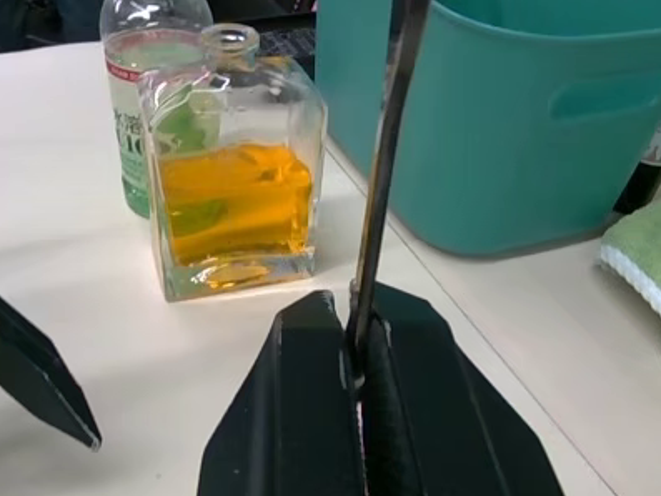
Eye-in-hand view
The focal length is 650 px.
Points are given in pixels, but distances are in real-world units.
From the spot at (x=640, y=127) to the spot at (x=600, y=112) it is 3.8 cm.
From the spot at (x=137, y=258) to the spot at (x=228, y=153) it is 11.2 cm.
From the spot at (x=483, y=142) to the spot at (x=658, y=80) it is 9.9 cm.
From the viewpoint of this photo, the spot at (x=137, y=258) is 38.6 cm away.
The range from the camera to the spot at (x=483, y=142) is 35.4 cm.
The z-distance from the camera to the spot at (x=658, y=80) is 36.1 cm.
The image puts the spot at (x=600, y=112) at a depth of 35.8 cm.
